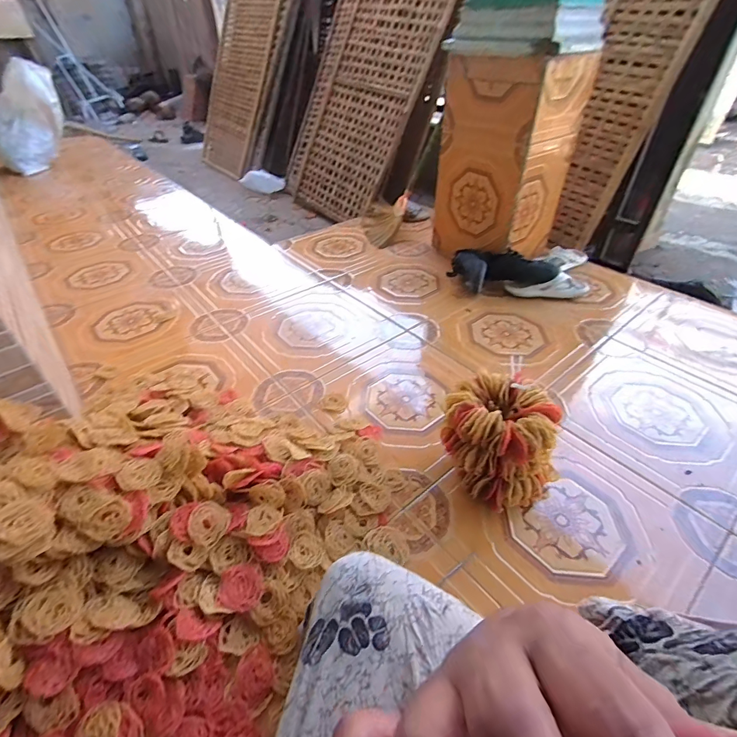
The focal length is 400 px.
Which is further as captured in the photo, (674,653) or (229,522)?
(229,522)

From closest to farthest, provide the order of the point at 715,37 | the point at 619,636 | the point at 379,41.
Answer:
the point at 619,636
the point at 715,37
the point at 379,41

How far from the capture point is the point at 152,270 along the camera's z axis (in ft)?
4.973

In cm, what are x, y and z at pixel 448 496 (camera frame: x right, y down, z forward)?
(15.1, 24.0, 74.1)

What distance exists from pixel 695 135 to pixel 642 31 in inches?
15.86

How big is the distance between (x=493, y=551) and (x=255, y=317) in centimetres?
92.1

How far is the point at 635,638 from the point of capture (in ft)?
0.813

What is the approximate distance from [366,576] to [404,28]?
225.3 centimetres

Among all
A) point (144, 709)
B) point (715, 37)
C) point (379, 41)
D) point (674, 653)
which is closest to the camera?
point (674, 653)

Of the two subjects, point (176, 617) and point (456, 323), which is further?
point (456, 323)

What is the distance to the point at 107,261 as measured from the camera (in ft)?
5.208

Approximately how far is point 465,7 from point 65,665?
168.6cm

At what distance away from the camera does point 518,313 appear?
120.1 centimetres

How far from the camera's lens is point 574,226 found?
1559mm

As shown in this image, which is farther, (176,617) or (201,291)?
(201,291)

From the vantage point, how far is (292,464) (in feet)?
2.379

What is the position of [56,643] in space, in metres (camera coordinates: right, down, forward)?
(-0.401, 0.354, 0.509)

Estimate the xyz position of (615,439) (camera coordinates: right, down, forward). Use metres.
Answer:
(0.526, 0.151, 0.843)

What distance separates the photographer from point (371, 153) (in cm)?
197.0

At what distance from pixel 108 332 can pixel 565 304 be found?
55.76 inches

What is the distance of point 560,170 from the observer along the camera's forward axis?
4.301ft

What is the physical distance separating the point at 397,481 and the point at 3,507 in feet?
1.931

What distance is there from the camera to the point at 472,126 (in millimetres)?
1243
